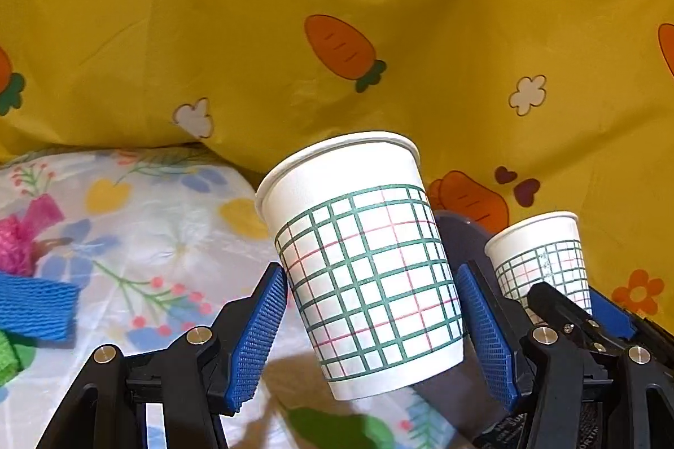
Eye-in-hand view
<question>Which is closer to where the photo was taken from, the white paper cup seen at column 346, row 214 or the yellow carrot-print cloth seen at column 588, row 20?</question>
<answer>white paper cup</answer>
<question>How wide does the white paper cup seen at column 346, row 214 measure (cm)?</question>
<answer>5.0</answer>
